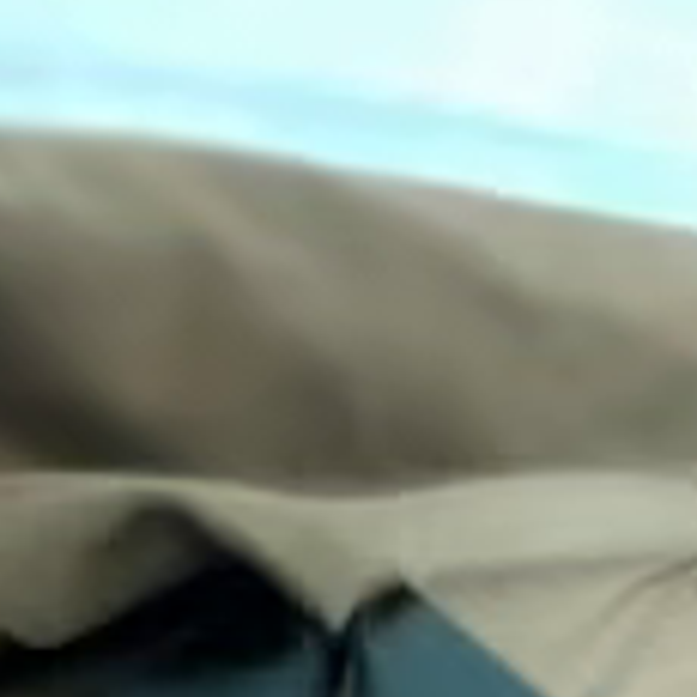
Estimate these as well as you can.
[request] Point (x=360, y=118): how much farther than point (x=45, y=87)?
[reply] 41 millimeters
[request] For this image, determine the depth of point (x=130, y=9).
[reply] 229 millimeters
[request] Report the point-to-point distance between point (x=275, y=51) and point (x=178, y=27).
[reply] 20 millimeters
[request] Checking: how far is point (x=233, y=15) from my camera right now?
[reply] 241 millimeters
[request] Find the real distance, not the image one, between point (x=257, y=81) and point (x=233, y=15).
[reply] 13 millimeters
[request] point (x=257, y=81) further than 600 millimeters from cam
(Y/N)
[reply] N
